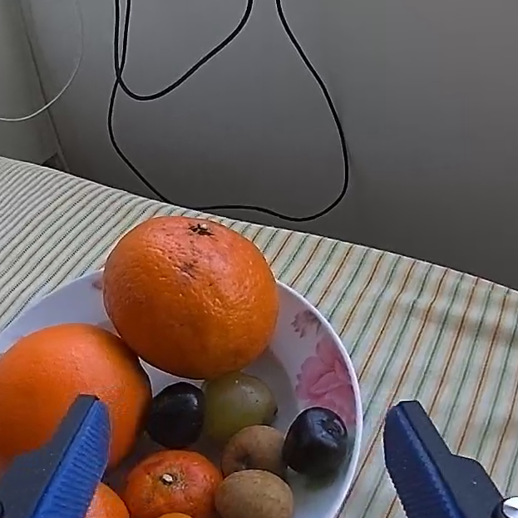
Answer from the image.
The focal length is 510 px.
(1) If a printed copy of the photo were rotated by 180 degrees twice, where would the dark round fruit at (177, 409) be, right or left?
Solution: left
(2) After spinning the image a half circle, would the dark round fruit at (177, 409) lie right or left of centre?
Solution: right
